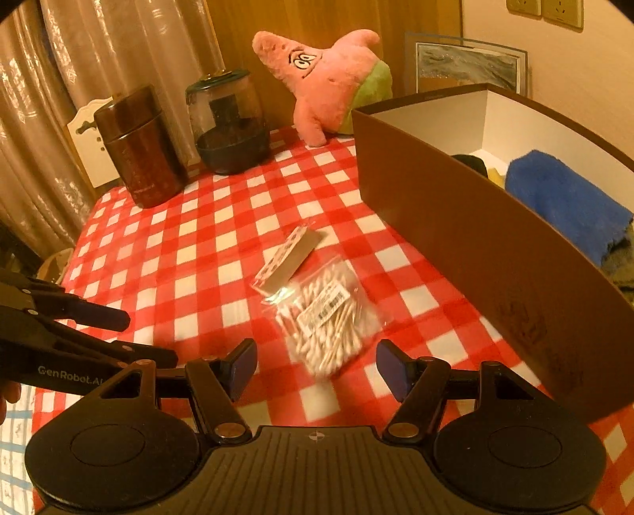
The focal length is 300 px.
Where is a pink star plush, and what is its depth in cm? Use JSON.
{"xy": [323, 83], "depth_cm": 37.7}
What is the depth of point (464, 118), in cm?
33.0
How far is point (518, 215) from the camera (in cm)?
14.6
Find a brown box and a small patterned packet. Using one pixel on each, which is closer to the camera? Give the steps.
Brown box: pixel (475, 237), depth ≈ 19.5 cm
Small patterned packet: pixel (288, 258), depth ≈ 28.6 cm
Depths: 19.5 < 28.6
Closer: brown box
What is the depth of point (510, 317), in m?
0.19
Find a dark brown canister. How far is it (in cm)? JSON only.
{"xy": [139, 146], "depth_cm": 35.7}
